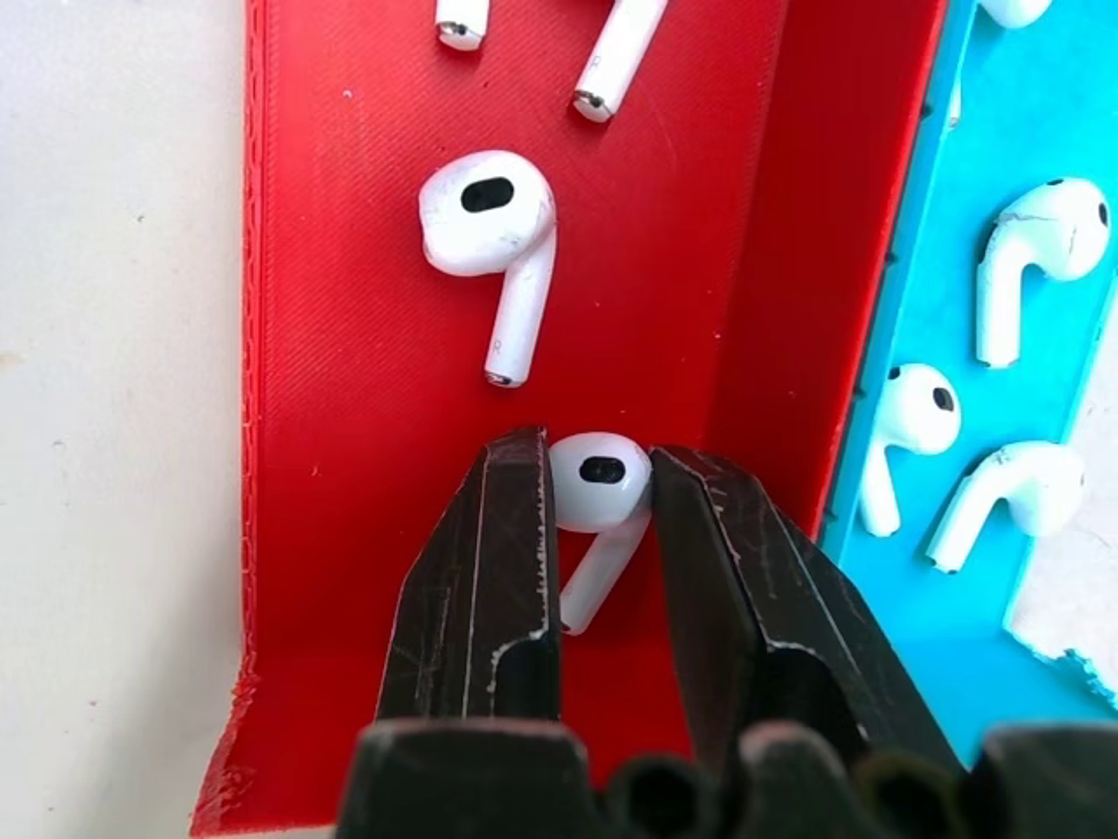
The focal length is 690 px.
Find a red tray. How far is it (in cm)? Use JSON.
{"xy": [701, 327], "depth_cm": 10.7}
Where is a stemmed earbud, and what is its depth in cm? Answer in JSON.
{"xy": [600, 471], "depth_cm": 9.3}
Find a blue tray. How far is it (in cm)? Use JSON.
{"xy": [1038, 123], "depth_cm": 11.2}
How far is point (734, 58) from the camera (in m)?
0.096
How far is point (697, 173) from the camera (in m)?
0.100
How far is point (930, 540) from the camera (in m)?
0.129
